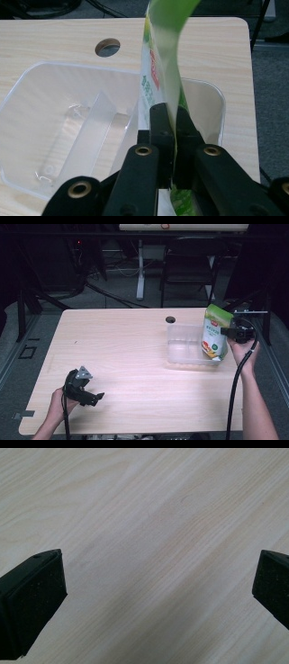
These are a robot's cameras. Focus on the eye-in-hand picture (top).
**Question:** For this image, determine the depth of the tray at pixel x=25, y=108. [inches] Answer in JSON.
**Answer:** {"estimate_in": 9.7}

**Question:** Camera-to-pixel x=191, y=101 range? [inches] Answer in JSON.
**Answer:** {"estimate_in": 8.6}

**Question:** Depth check: is pixel x=20, y=135 in front of pixel x=143, y=28 from the camera's point of view? Answer in JSON.
**Answer:** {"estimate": true}

**Question:** For this image, determine the depth of pixel x=229, y=93. [inches] Answer in JSON.
**Answer:** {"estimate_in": 11.1}

